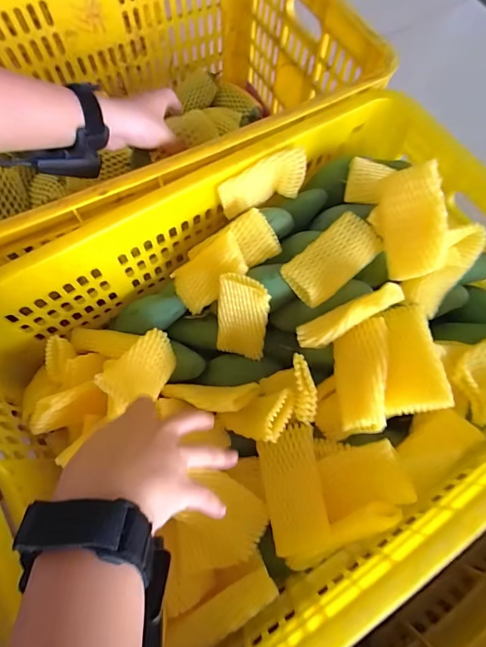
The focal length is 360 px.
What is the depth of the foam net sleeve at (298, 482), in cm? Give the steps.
Opposite edges: (285, 428), (309, 557)
Physical span ≈ 12.7 cm
Apparent span = √((309 − 285)² + (557 − 428)²) = 131 px
Distance = focal length × physical span ÷ apparent span = 360 × 12.7 ÷ 131 = 34.9 cm
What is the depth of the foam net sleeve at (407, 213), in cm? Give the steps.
Opposite edges: (412, 166), (412, 279)
Physical span ≈ 11.7 cm
Apparent span = 279 − 166 = 113 px
Distance = focal length × physical span ÷ apparent span = 360 × 11.7 ÷ 113 = 37.3 cm
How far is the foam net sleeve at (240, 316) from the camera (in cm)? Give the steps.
Opposite edges: (246, 275), (238, 354)
Physical span ≈ 9.2 cm
Apparent span = √((246 − 238)² + (354 − 275)²) = 79 px
Distance = focal length × physical span ÷ apparent span = 360 × 9.2 ÷ 79 = 41.9 cm
